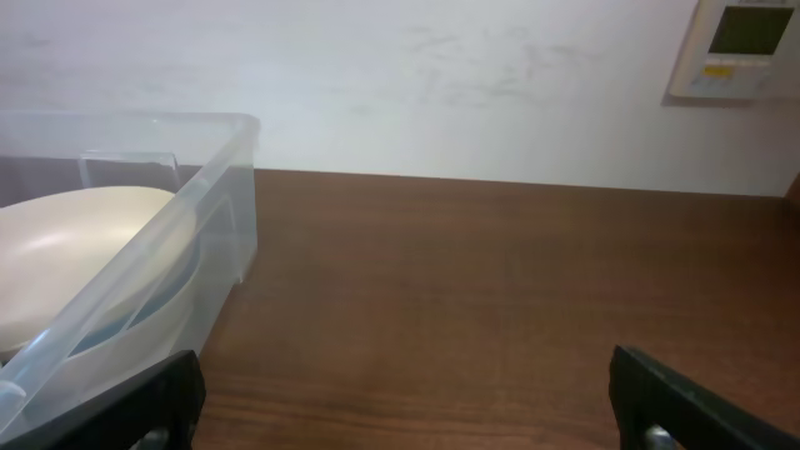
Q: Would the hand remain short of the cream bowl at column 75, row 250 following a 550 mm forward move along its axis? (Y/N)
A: N
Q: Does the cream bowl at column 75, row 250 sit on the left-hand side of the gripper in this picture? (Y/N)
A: Y
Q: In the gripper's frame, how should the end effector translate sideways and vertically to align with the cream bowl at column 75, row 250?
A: left by 285 mm, down by 98 mm
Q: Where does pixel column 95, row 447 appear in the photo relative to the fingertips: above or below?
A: below
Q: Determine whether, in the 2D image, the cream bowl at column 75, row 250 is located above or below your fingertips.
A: above
